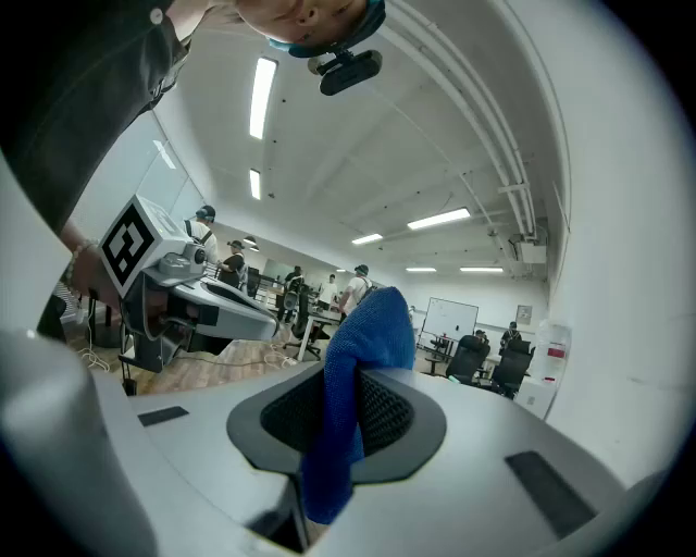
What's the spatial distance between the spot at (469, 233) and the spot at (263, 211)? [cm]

approximately 566.4 cm

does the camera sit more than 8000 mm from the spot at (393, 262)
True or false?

false

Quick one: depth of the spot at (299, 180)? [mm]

approximately 3770 mm

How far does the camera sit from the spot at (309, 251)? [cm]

approximately 516.0 cm

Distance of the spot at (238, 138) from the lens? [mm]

approximately 2481 mm

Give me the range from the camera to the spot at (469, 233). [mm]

approximately 3357 mm

